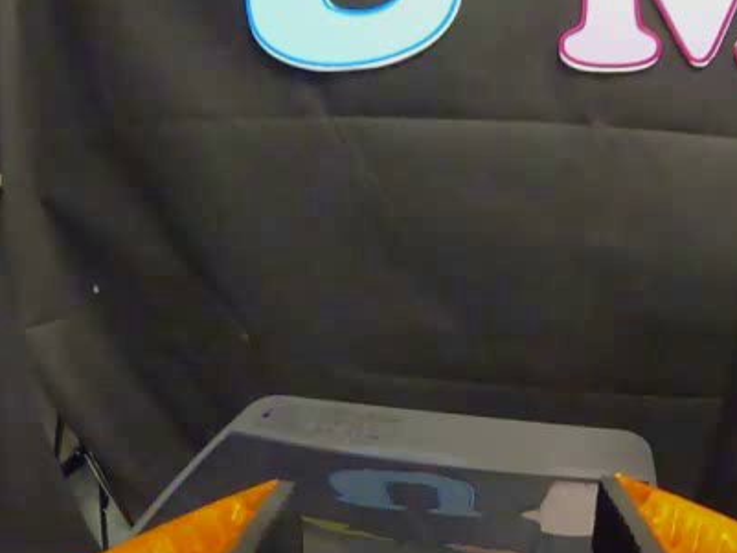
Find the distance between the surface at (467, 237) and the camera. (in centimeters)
72.5 centimeters, roughly.
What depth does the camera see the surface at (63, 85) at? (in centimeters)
85.7 centimeters from the camera.
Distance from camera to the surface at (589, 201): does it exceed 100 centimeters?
No
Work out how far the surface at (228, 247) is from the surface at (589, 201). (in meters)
I'd say 0.495 meters.
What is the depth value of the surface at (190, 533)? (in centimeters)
Its depth is about 12.3 centimeters.
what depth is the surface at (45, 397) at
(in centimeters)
That's 103.8 centimeters.
